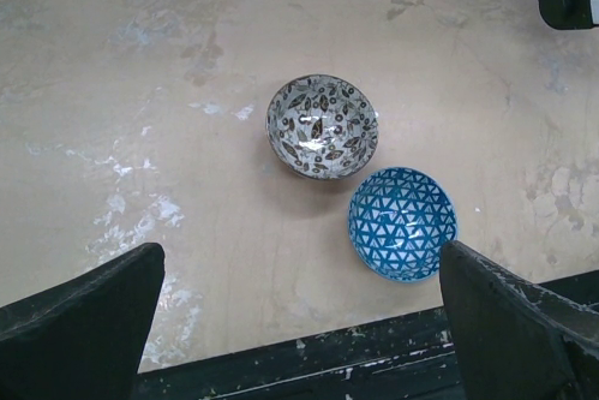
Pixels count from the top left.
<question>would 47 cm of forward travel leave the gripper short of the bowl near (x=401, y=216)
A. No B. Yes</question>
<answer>A</answer>
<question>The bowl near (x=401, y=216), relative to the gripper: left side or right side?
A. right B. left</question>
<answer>A</answer>
